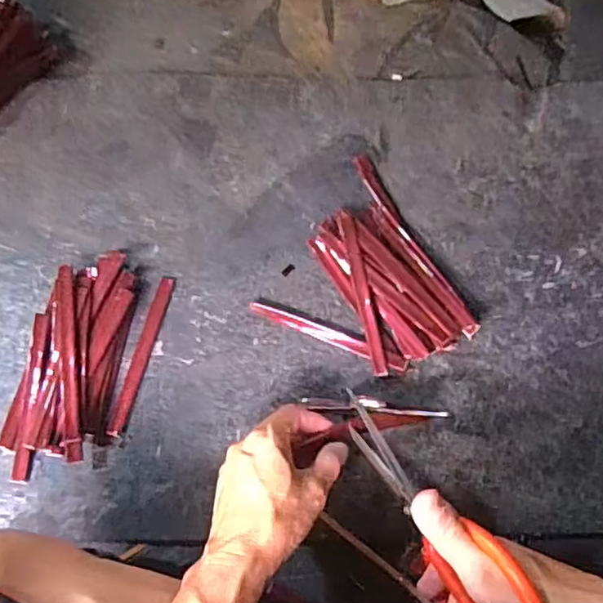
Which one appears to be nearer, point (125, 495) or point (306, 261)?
point (125, 495)

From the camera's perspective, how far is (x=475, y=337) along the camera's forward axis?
554mm

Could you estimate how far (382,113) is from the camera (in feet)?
2.021

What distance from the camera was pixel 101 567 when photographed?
37.5cm

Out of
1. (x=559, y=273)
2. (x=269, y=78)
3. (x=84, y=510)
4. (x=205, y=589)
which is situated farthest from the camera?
(x=269, y=78)

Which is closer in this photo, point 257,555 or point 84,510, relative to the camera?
point 257,555

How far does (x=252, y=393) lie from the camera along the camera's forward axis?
541mm

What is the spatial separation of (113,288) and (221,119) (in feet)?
0.617

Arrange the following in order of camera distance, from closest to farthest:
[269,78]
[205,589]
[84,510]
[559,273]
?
[205,589], [84,510], [559,273], [269,78]

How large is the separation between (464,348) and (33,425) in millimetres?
371

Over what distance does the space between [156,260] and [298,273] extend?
0.417 ft

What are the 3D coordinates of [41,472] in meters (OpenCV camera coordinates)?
(-0.221, 0.146, 0.511)

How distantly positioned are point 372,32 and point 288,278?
0.271m

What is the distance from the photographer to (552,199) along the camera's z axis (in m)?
0.586

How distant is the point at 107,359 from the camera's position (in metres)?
0.531

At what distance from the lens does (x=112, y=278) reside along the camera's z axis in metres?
0.546

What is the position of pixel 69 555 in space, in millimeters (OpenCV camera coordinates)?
(-148, 161, 373)

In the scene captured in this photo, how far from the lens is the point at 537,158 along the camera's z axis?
60.0 cm

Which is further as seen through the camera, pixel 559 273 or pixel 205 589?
pixel 559 273

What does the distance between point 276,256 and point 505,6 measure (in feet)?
1.187

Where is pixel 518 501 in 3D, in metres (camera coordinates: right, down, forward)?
(0.179, 0.168, 0.511)

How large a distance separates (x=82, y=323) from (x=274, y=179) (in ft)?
0.707

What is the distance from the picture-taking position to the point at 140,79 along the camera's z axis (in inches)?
24.87
